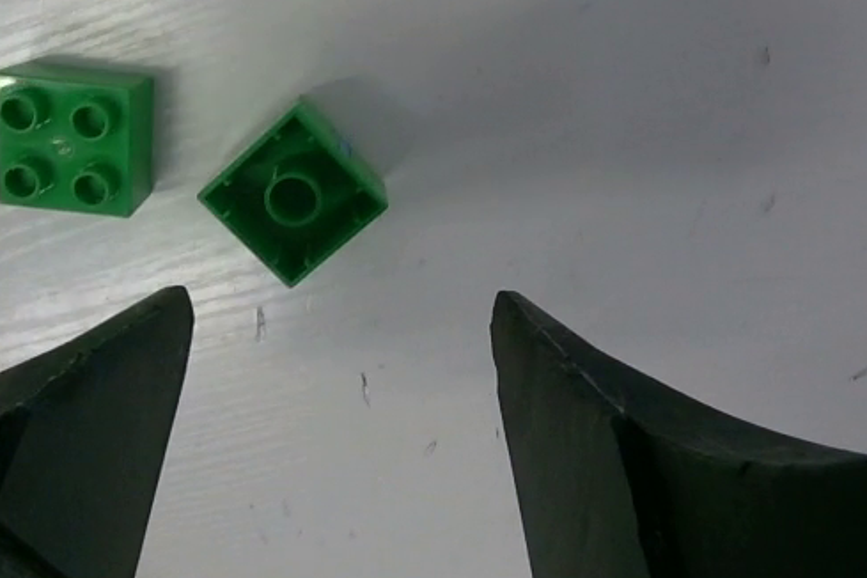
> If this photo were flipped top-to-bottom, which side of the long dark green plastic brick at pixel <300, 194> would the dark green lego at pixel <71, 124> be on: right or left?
left
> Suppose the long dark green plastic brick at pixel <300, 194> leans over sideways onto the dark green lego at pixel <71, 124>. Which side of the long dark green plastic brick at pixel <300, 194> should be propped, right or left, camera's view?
left
